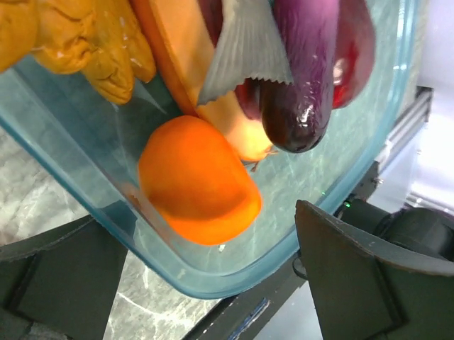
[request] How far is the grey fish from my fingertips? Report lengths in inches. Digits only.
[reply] 3
